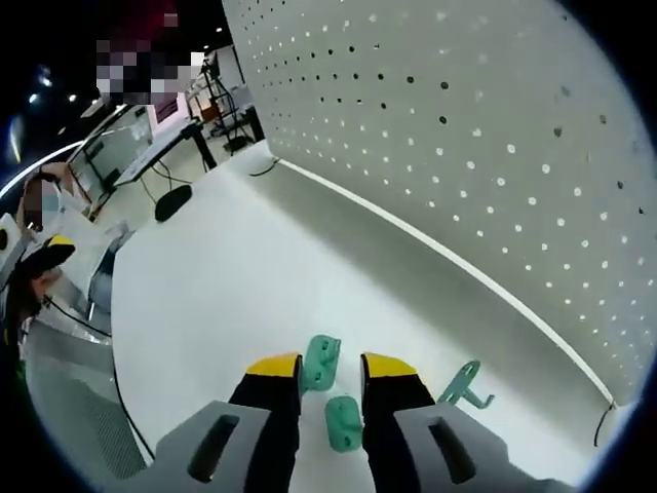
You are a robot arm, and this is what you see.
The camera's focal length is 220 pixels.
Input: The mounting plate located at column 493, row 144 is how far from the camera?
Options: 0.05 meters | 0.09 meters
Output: 0.09 meters
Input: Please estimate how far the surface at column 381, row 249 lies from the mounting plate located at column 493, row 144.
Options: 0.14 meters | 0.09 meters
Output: 0.14 meters
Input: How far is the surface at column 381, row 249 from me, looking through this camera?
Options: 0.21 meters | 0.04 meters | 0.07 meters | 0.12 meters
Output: 0.21 meters
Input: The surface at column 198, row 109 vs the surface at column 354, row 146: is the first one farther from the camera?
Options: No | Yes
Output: Yes
